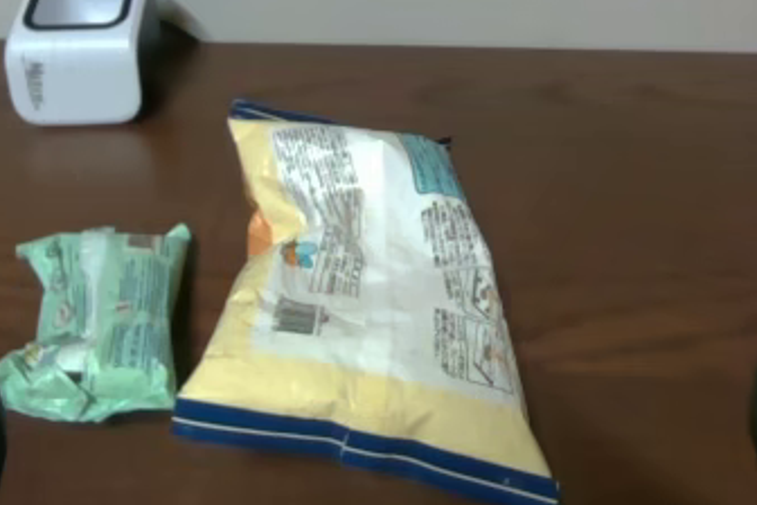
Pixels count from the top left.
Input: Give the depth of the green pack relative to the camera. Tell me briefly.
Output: Estimated at 0.276 meters.
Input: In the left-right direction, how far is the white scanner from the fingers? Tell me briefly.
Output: 0.186 meters left, approximately.
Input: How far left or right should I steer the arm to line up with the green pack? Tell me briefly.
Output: Should be 0.104 meters left.
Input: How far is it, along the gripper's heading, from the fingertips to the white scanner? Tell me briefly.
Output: 0.400 meters along the approach axis.
